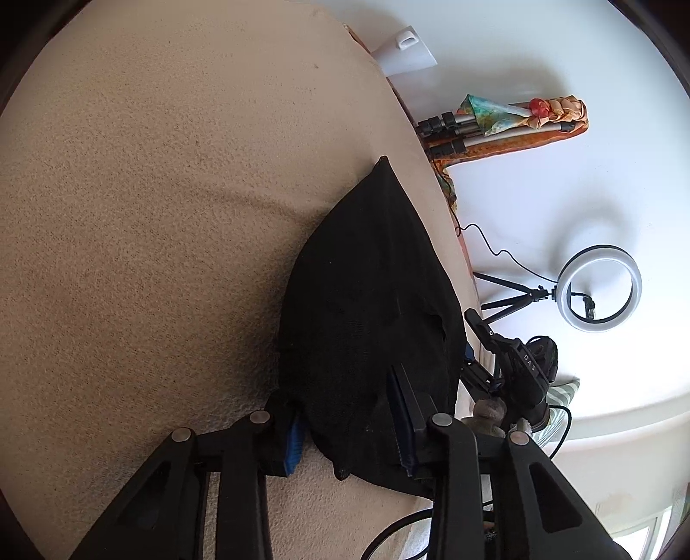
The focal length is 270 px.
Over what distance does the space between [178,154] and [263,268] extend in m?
0.061

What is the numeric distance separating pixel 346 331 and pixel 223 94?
136 mm

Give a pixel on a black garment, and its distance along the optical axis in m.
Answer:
(371, 310), 0.146 m

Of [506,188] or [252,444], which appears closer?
[252,444]

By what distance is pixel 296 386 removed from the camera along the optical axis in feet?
0.327

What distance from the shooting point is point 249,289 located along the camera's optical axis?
101mm

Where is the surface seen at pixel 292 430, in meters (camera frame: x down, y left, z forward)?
(0.043, 0.018, 0.077)

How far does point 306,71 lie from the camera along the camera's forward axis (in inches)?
5.82

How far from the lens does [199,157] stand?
8.5 centimetres

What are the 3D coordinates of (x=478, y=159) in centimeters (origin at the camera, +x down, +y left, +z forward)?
(-24.0, -23.1, 38.0)

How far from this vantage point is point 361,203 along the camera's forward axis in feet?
0.528

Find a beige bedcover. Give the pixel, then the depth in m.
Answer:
[151, 216], 0.069 m

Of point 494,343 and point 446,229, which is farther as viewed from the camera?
point 446,229

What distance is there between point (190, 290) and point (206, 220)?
0.091 ft

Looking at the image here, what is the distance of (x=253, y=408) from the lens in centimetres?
9.5

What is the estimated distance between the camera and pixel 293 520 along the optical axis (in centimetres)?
9.3

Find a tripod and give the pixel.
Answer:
(600, 287)

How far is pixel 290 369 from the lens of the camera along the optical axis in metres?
0.103

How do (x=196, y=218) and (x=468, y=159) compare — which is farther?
(x=468, y=159)

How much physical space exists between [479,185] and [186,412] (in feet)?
1.817
